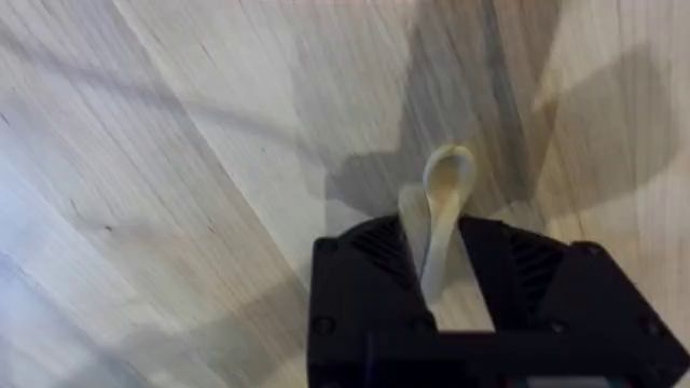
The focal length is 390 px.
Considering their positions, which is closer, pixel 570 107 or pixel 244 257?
pixel 570 107

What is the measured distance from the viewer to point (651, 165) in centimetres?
19.2

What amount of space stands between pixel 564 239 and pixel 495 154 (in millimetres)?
69

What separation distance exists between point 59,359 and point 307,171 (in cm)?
22.0

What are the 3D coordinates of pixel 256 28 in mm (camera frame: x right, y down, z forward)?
(-35, -69, 160)

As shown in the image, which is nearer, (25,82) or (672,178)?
(25,82)

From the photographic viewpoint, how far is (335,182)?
0.196 meters

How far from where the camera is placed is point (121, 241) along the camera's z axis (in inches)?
8.39

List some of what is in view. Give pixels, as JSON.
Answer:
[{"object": "spoon", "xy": [442, 216]}]

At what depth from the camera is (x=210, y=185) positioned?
196mm

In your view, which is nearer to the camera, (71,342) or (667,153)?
(667,153)

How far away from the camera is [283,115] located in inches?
7.01

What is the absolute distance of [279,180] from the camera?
0.640 ft

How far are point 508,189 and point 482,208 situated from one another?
0.052 feet

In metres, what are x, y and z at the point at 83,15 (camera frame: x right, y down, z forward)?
(-0.103, -0.073, 0.157)

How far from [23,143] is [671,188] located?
31.7cm

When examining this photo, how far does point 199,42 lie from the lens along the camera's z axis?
16.2 centimetres

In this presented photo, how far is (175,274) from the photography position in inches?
8.85
